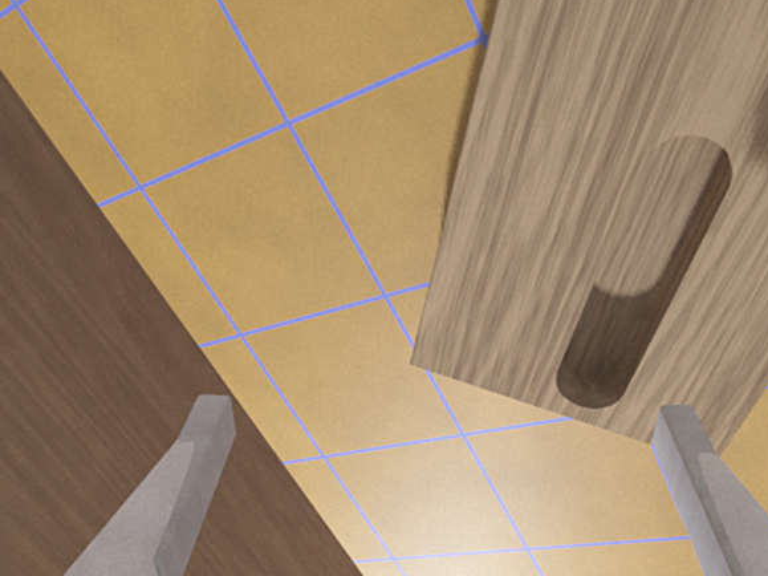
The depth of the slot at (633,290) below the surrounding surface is 0.5 inches.
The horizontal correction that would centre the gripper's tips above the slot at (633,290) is 1.5 inches.
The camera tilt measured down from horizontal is 51 deg.
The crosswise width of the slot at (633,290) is 0.7 inches.
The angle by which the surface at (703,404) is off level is 0 deg.
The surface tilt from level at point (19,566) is 90 deg.
